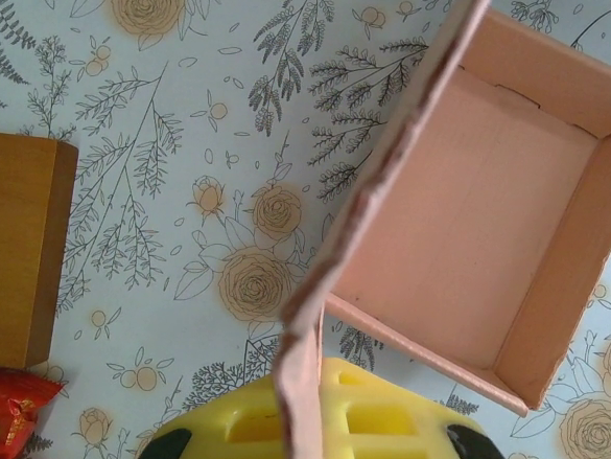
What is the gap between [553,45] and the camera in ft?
0.583

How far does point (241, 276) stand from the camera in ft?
0.727

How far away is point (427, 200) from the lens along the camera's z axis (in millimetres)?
209

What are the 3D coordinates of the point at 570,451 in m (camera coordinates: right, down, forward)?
(0.138, 0.115, 0.206)

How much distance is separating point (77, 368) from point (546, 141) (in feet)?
0.919

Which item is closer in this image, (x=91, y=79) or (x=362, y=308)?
(x=362, y=308)

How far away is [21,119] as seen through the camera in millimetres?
234

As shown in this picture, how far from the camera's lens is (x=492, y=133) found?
0.210 meters

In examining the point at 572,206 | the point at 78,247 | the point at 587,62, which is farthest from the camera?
the point at 78,247

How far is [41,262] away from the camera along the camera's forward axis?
21.1cm

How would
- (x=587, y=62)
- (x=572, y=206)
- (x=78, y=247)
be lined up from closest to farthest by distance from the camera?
1. (x=587, y=62)
2. (x=572, y=206)
3. (x=78, y=247)

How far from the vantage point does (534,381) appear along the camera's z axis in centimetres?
17.6

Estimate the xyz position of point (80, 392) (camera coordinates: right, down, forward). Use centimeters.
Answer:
(-12.4, 9.0, 22.3)

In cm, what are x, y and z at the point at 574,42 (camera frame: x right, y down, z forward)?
(14.6, -10.2, 21.7)

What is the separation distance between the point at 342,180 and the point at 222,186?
0.214 ft

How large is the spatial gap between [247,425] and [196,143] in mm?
183

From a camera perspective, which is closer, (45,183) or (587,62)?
(587,62)

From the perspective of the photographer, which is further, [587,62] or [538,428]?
[538,428]

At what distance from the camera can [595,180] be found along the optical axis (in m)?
0.197

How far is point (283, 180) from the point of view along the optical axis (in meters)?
0.223

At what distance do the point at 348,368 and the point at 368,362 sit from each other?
0.139 metres

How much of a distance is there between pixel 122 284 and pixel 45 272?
0.127ft

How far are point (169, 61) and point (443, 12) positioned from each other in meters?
0.155
